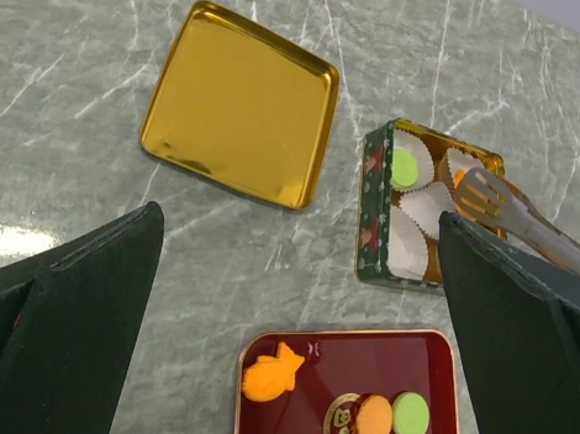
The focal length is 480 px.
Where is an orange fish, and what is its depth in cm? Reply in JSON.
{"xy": [268, 377], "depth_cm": 40.7}
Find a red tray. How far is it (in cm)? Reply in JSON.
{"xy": [351, 365], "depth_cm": 46.6}
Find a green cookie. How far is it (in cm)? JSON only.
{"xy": [411, 411], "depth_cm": 47.5}
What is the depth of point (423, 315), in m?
0.529
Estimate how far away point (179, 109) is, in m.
0.451
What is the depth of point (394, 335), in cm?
49.8
